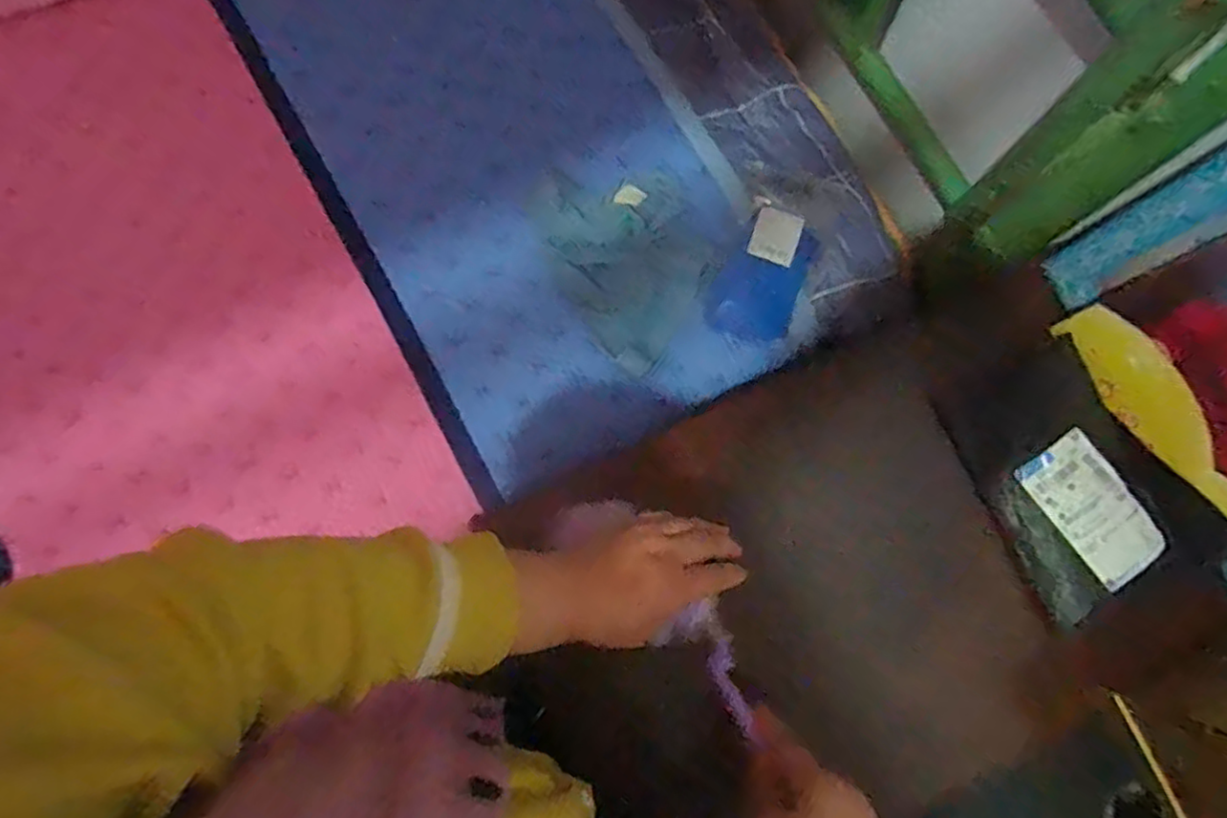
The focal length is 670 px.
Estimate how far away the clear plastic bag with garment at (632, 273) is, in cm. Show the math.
Opposite edges: (638, 172), (638, 377)
Physical span ~ 26.0 cm
Span in pixels = 377 - 172 = 205 px
Distance from the camera = focal length * physical span / span in pixels = 670 * 26.0 / 205 = 85.0 cm
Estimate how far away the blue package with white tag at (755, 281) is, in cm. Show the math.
Opposite edges: (784, 209), (736, 339)
Physical span ~ 16.9 cm
Span in pixels = sqrt((784 - 736)**2 + (339 - 209)**2) = 139 px
Distance from the camera = focal length * physical span / span in pixels = 670 * 16.9 / 139 = 81.5 cm
